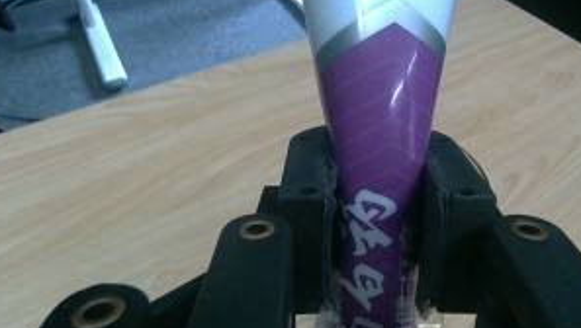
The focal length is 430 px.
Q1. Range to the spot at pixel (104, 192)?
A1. 32.8 centimetres.

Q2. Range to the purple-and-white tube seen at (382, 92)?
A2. 8.2 centimetres.

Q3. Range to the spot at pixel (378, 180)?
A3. 8.6 centimetres.

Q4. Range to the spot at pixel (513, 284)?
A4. 6.2 centimetres.

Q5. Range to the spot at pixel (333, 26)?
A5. 8.1 centimetres.

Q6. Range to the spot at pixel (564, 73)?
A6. 42.0 centimetres.

